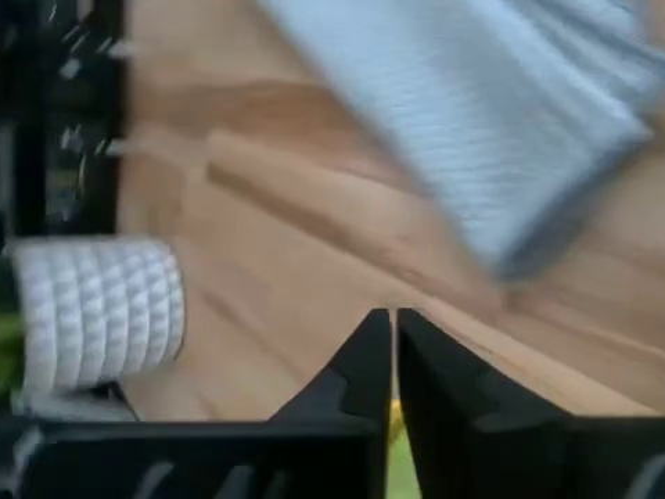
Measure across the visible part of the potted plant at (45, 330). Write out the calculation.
Physical size ≈ 12.4 cm
Edges: (32, 240), (55, 393)
Size in the image = sqrt((55 - 32)^2 + (393 - 240)^2) = 155 px
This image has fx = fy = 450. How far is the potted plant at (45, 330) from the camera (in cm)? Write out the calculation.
Depth = focal length * physical size / size in the image = 450 * 12.4 / 155 = 36.0 cm
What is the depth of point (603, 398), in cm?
16.5
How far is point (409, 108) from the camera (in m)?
0.217
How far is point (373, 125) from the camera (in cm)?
23.4
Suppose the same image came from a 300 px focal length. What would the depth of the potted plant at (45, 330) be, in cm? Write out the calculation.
Depth = focal length * physical size / size in the image = 300 * 12.4 / 155 = 24.0 cm
